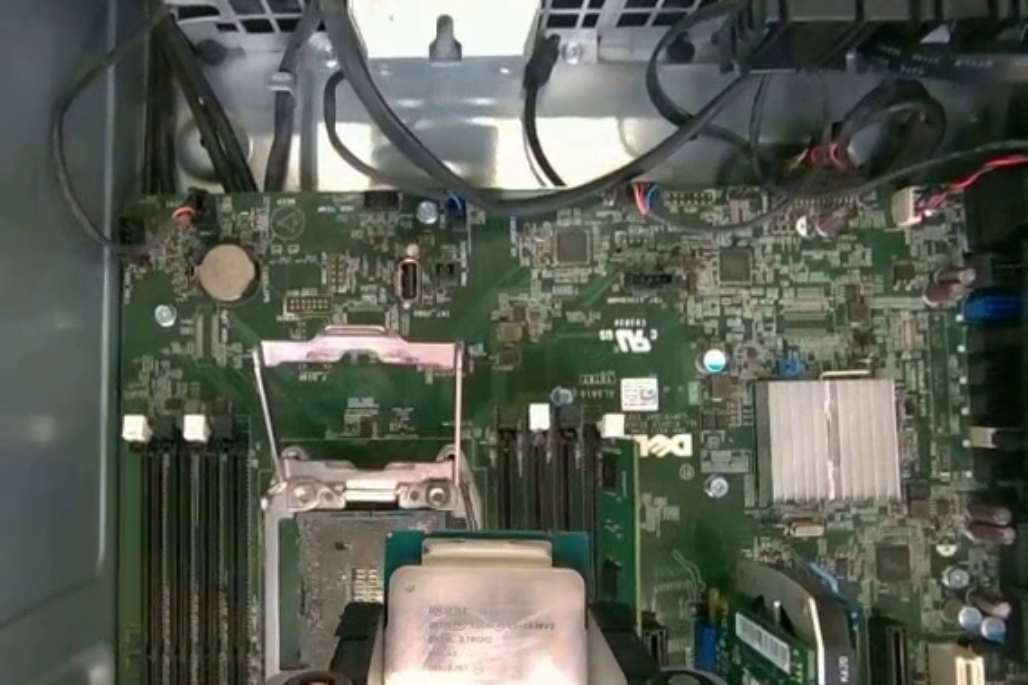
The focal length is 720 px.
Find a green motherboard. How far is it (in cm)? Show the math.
Position in the image: (592, 316)
Edge pixels: (123, 451), (963, 438)
Apparent size = √((963 - 123)² + (451 - 438)²) = 840 px
True size ≈ 29.6 cm
Distance = focal length × true size / apparent size = 720 × 29.6 / 840 = 25.4 cm
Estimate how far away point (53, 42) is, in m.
0.219
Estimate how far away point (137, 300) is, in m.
0.256
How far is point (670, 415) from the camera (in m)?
0.252
